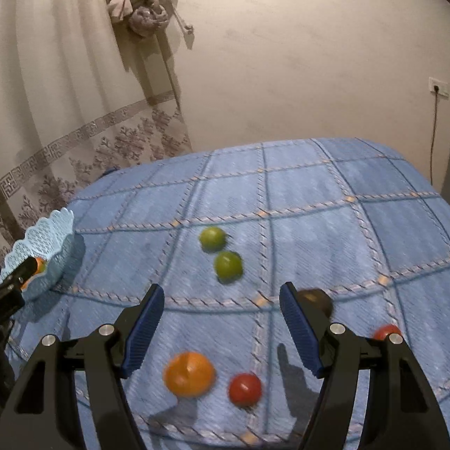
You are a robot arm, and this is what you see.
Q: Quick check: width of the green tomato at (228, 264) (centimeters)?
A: ~2.9 centimeters
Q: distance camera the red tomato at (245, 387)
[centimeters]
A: ~12.0 centimeters
